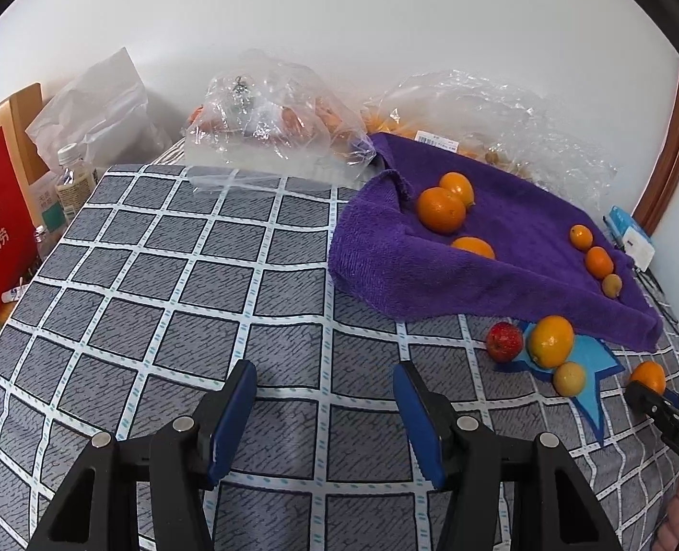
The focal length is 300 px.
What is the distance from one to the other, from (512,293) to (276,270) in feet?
0.479

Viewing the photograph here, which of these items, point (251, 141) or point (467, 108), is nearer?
point (251, 141)

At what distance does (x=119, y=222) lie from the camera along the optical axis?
6.76 inches

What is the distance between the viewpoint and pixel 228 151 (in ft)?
0.773

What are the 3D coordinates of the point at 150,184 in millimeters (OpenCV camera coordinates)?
(-153, -77, 197)

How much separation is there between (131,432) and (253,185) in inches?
7.58

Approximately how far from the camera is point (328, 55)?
35.8 cm

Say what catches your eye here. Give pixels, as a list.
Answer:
- towel (512, 265)

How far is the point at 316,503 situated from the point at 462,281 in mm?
132

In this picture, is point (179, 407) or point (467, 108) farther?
point (467, 108)

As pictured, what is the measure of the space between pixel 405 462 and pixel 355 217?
11.8 cm

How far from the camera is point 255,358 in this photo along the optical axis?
128mm

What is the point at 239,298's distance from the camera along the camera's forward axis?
15.0 cm

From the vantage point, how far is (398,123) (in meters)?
0.351

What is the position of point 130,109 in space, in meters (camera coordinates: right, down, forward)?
(-0.291, -0.244, 0.289)

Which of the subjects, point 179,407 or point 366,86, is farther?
point 366,86

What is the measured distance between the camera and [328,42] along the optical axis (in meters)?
0.343

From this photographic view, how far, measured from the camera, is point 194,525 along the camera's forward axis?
36 mm
